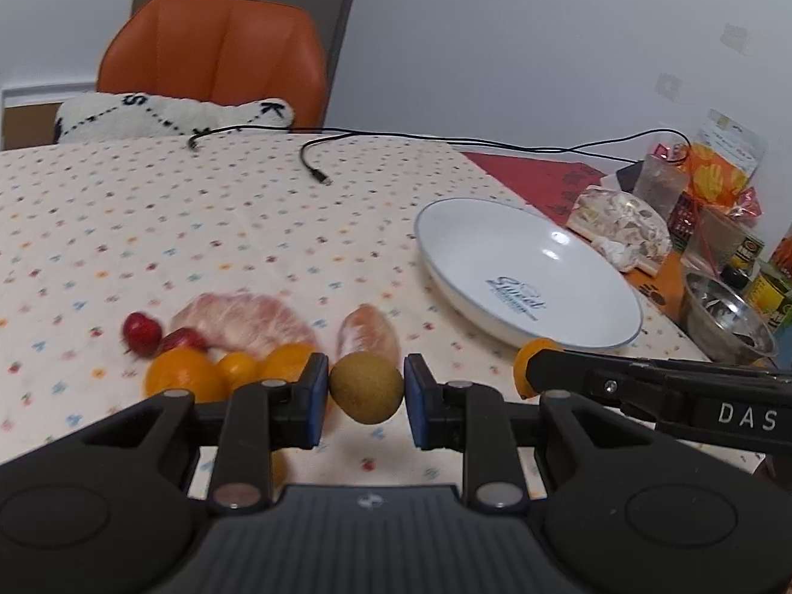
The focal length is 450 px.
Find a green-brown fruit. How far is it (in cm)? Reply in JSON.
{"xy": [365, 381], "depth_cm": 14.2}
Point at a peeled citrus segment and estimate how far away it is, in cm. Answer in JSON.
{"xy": [254, 324], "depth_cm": 24.4}
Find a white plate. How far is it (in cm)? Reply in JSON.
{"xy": [518, 275], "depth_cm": 38.4}
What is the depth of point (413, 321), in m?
0.307
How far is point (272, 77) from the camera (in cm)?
84.3
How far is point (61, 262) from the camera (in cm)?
25.9
